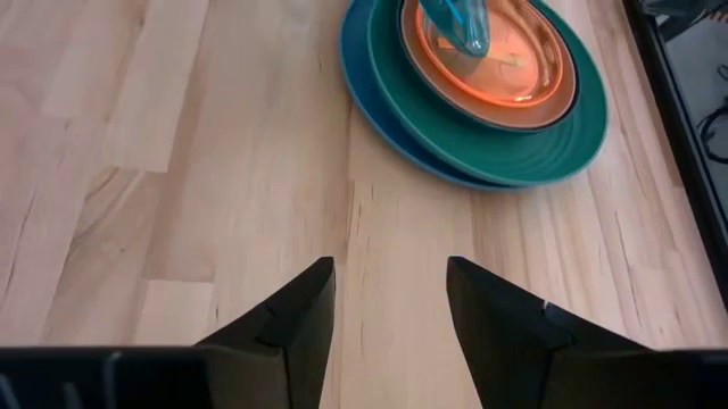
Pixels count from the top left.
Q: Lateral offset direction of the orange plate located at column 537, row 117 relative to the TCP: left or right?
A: Hmm, right.
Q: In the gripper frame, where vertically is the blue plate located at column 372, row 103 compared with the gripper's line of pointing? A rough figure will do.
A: Moving 3 cm up aligns it.
